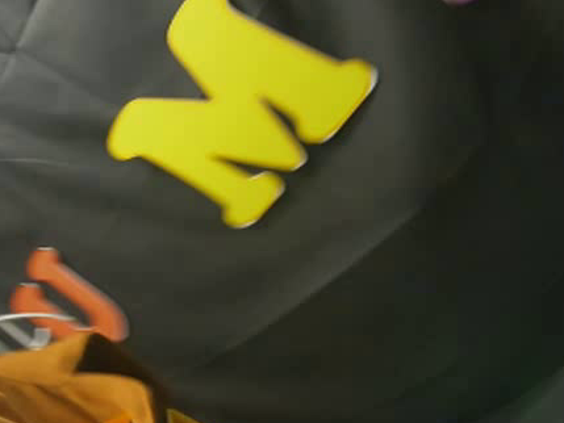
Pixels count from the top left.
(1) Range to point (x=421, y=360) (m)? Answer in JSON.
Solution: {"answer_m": 0.818}
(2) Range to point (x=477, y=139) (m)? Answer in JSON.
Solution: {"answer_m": 0.588}
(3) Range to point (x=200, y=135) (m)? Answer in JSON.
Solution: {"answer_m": 0.673}
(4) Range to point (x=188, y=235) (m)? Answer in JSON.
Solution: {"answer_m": 0.777}
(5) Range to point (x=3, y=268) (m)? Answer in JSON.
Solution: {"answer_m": 0.941}
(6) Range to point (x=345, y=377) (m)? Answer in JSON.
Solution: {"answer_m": 0.878}
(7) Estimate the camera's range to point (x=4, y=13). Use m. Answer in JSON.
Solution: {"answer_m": 0.587}
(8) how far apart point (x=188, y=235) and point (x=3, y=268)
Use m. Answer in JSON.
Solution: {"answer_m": 0.596}
